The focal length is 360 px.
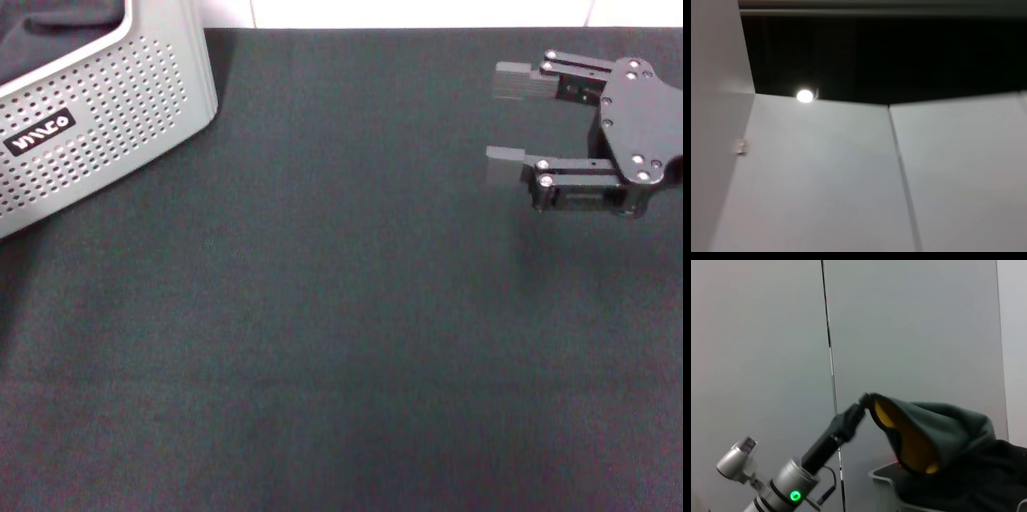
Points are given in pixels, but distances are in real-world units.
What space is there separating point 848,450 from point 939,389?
0.772ft

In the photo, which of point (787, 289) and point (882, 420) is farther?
point (787, 289)

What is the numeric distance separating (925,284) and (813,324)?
10.03 inches

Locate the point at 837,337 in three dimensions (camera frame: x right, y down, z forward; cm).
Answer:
(-4.3, -9.9, 73.0)

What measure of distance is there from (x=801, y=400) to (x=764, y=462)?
0.445 ft

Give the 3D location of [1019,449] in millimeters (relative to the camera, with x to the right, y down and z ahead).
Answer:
(240, 95, 533)

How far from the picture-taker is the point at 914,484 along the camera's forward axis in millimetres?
555

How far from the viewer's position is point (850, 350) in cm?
73.4

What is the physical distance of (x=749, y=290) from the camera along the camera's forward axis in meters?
0.71

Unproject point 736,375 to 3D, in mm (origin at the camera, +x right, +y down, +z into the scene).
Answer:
(-234, -20, 694)

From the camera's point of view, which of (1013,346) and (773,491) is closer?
(773,491)

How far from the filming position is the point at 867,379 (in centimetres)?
73.8

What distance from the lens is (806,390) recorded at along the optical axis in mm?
714

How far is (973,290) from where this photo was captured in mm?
777

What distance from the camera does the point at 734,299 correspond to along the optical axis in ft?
2.31

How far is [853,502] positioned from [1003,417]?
0.37 metres

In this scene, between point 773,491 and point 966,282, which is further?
point 966,282

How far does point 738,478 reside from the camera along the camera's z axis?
0.48 meters

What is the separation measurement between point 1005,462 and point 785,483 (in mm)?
319

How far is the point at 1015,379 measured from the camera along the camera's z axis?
755 mm

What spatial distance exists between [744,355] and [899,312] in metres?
0.33
